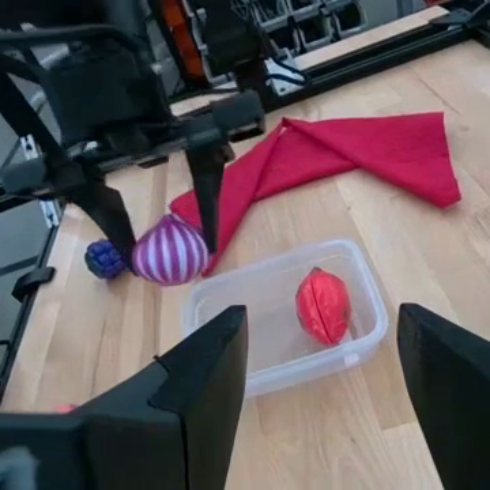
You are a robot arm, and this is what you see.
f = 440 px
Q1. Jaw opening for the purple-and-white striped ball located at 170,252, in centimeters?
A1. About 4.7 cm across.

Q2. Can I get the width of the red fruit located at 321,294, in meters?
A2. Close to 0.050 m.

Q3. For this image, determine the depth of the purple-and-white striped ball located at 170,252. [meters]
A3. Looks like 0.291 m.

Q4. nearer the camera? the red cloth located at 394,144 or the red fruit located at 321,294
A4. The red fruit is in front.

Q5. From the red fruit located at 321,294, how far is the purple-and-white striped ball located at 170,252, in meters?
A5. The distance is about 0.145 m.

